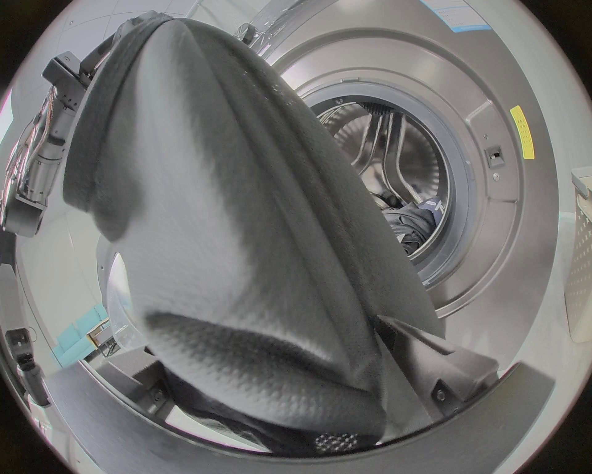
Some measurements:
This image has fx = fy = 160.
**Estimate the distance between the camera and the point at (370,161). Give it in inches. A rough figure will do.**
~16in

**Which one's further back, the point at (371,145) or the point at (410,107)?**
the point at (371,145)

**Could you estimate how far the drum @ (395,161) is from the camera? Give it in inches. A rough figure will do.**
~14in

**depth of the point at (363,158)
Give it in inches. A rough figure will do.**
~16in

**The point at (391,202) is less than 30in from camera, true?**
yes

